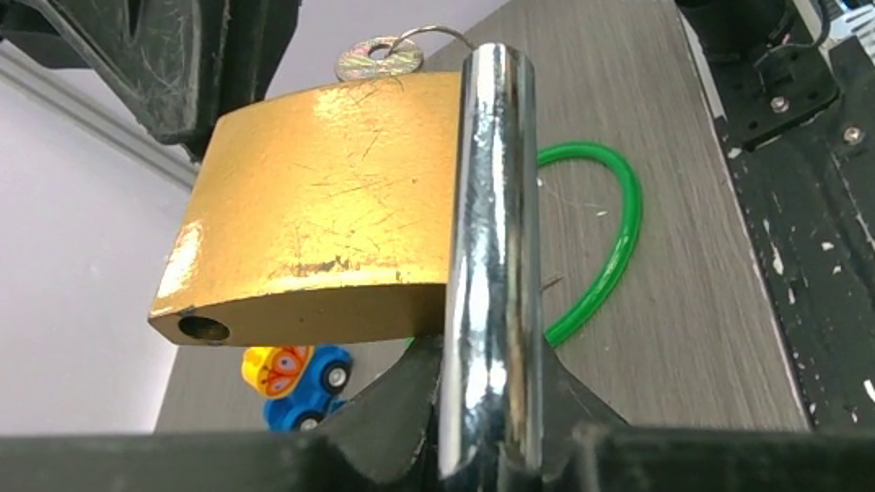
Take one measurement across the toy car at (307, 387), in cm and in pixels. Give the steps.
Real size: about 7.4 cm
Endpoints: (257, 389), (344, 387)
Size in pixels = sqrt((344 - 257)^2 + (389 - 387)^2) = 87 px
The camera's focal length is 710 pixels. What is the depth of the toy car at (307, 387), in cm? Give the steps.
Depth = focal length * real size / size in pixels = 710 * 7.4 / 87 = 60.4 cm
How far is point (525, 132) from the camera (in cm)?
11.2
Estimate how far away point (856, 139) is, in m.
0.414
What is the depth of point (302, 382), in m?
0.605
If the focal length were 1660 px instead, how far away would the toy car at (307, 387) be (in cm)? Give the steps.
Depth = focal length * real size / size in pixels = 1660 * 7.4 / 87 = 141.2 cm
